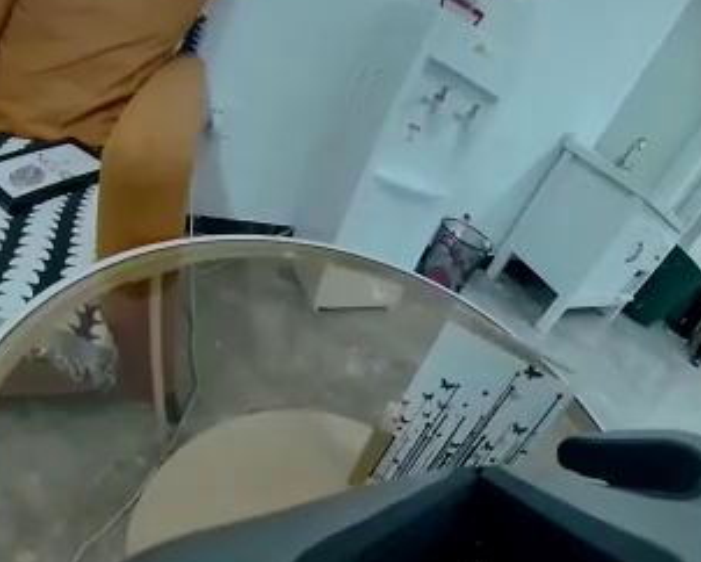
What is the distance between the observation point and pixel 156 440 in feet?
1.449

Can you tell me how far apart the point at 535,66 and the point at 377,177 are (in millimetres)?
790

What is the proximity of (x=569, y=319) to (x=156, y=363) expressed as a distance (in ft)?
5.842

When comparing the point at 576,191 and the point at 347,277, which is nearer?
the point at 347,277

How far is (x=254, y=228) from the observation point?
1133 mm

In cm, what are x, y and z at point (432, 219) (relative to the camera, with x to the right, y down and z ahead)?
(21.9, -17.0, 93.4)

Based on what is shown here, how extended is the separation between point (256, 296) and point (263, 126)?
2.201 feet

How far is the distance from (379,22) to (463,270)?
87.6 cm

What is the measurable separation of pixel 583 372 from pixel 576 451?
137.1 centimetres

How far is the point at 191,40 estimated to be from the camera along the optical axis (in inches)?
29.47

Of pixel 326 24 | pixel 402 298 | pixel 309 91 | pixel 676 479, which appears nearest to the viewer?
pixel 676 479

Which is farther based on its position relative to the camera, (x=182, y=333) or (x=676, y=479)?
(x=182, y=333)

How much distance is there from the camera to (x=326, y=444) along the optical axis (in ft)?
1.624

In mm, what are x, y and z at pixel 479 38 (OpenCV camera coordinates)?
(245, -538, 643)

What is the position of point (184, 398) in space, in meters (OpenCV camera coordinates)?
(-0.226, 0.151, 0.465)

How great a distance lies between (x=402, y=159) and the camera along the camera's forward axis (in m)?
0.805

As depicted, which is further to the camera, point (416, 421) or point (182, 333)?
point (182, 333)

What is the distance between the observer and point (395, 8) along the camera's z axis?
0.717m

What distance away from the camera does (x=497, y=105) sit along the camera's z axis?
0.760 m

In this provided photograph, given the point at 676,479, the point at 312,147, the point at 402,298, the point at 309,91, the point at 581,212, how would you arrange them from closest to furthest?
the point at 676,479 < the point at 402,298 < the point at 309,91 < the point at 312,147 < the point at 581,212

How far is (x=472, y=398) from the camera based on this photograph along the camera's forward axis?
0.615 feet

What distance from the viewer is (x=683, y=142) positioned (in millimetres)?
1757

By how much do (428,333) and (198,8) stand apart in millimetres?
764
